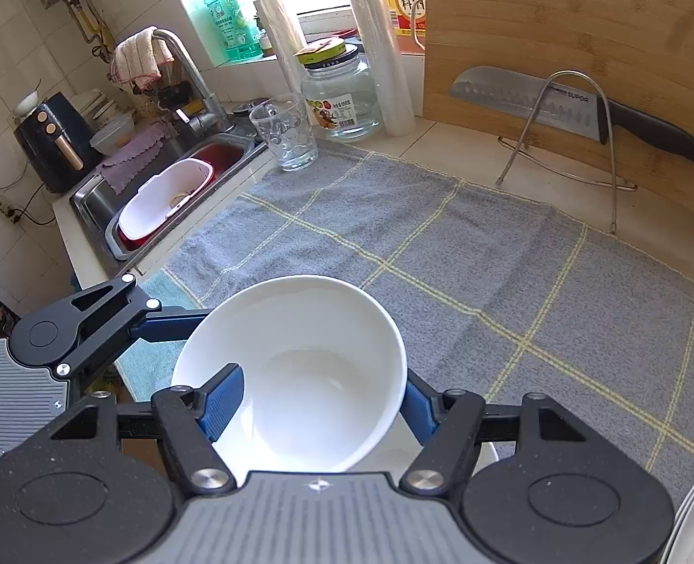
(1) Quick one: depth of the jar @ column 341, row 95? No need to be exact.
Solution: approx. 47 cm
(2) Is the sink @ column 175, row 193 or the bowl @ column 312, row 345 the nearer one?
Solution: the bowl
(3) Can you tell how far the surface at column 471, row 309 is from the camera? No need to be exact.
Solution: approx. 30 cm
(4) Verify: the surface at column 327, row 116 has smaller depth from the camera than the surface at column 540, row 160.
Solution: nope
(5) If I drew a straight line from the jar @ column 341, row 95 to the surface at column 566, row 197, how long would it be? No need to be exact.
Solution: approx. 33 cm
(6) For this image, determine the depth of the surface at column 566, row 197. No need to be exact.
Solution: approx. 35 cm
(7) Need depth of the surface at column 389, row 119 from the camera. No need to be exact.
Solution: approx. 49 cm
